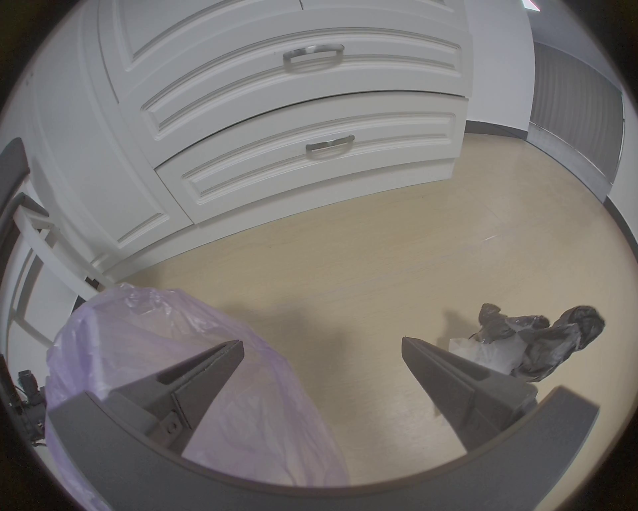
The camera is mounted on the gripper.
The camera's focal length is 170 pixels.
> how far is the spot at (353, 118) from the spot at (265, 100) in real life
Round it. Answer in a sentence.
The 3D distance between the spot at (265, 100) and the spot at (353, 118) comes to 0.18 meters.
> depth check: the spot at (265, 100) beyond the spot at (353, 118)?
No.
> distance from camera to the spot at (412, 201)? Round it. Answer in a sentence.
The spot at (412, 201) sits 0.42 meters from the camera.
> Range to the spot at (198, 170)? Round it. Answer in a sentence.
Along the camera's viewing axis, the spot at (198, 170) is 0.32 meters out.
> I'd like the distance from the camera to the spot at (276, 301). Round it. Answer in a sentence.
The camera sees the spot at (276, 301) at a depth of 0.32 meters.
